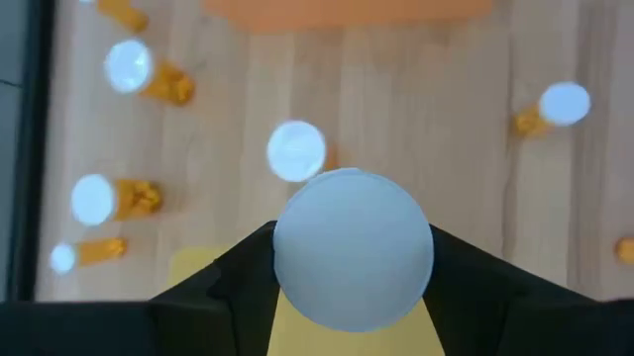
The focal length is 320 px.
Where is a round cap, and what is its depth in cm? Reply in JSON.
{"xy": [93, 196], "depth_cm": 27.3}
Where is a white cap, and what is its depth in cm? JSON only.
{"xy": [353, 241], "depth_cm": 9.0}
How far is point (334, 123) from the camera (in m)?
0.294
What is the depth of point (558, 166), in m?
0.251
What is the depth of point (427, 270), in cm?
8.7
